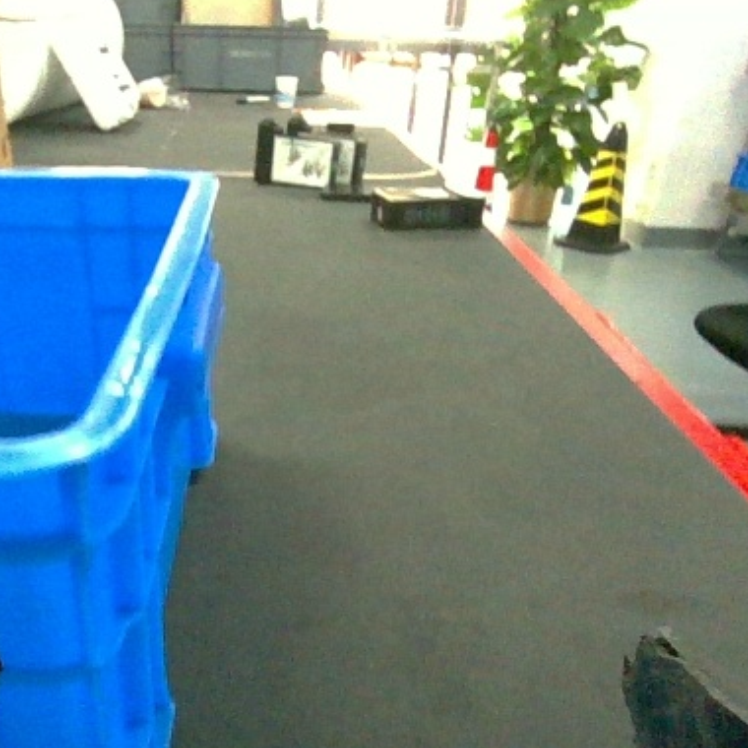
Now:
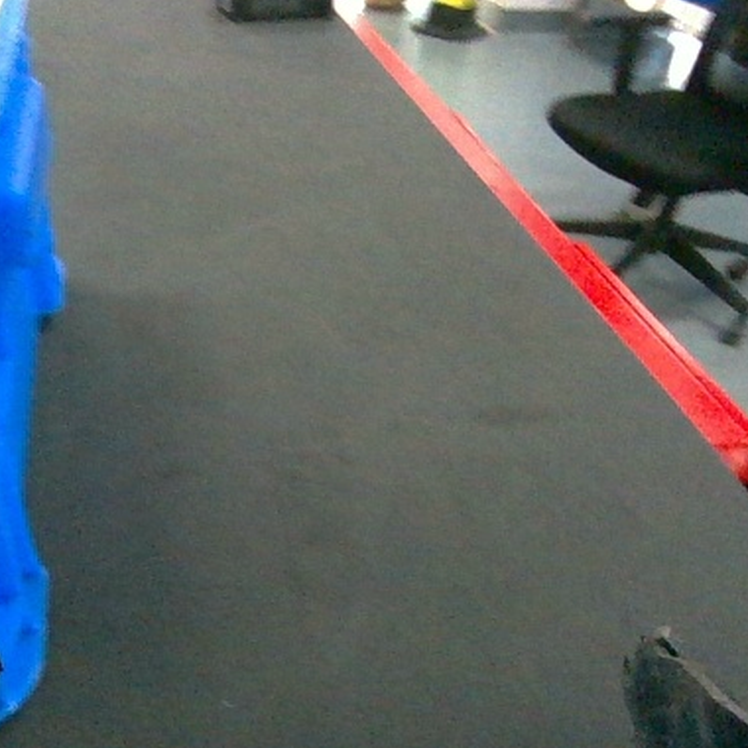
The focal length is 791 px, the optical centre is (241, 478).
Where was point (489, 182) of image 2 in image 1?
[635, 377]
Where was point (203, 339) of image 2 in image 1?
[343, 503]
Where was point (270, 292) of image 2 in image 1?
[410, 464]
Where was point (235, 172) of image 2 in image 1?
[381, 356]
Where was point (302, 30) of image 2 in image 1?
[451, 238]
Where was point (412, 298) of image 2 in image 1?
[553, 479]
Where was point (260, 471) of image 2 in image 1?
[392, 633]
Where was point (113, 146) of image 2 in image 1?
[270, 329]
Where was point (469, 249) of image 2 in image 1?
[613, 437]
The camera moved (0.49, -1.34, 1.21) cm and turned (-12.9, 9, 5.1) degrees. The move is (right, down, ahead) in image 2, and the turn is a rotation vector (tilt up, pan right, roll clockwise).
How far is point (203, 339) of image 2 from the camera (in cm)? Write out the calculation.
Match in image 1: (343, 503)
Lens distortion: small
Corrected for the turn = (343, 503) rotated by (12.9, -9, -5.1) degrees = (212, 320)
Parallax in y = 320 - 339 = -19 px
Pixels from centre = 320 - 478 = -158 px
Depth = (focal length * move down - pixels from centre * move ahead) / parallax = (791 * (-1.34) - (-158) * 1.21) / (-19) = (-1059.94 - (-191.18)) / (-19) = -868.76 / (-19) = 45.7 cm
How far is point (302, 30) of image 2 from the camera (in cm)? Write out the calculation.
Match in image 1: (451, 238)
Lens distortion: small
Corrected for the turn = (451, 238) rotated by (12.9, -9, -5.1) degrees = (305, 21)
Parallax in y = 21 - 30 = -9 px, too small to triangulate
Depth: about 96.8 cm
